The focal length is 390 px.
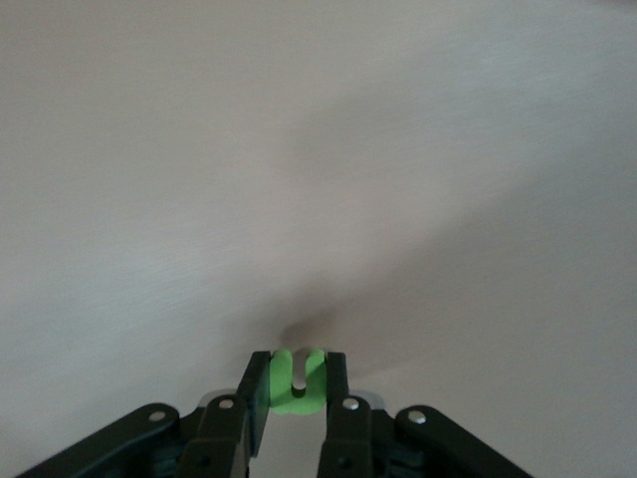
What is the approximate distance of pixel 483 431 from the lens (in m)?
0.17

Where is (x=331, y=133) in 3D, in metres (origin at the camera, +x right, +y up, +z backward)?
(0.004, 0.046, -0.161)

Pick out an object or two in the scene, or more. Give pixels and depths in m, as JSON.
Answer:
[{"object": "small green letter", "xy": [283, 384], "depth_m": 0.149}]

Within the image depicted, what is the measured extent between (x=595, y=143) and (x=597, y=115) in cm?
1.2

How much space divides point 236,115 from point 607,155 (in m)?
0.15

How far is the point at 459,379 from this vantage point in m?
0.17

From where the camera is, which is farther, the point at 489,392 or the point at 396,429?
the point at 489,392

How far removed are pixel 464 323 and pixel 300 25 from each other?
144 millimetres

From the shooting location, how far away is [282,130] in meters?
0.16

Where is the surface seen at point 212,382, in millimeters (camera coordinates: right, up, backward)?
(-50, -63, -175)

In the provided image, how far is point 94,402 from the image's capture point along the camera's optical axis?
178 millimetres

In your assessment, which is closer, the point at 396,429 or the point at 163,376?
the point at 396,429

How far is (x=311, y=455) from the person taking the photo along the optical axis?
0.18m

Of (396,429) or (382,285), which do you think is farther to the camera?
(382,285)

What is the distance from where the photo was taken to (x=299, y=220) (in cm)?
16.6

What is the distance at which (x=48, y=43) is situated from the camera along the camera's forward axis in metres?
0.16

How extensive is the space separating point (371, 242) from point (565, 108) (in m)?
0.10

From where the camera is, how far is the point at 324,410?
6.84 inches
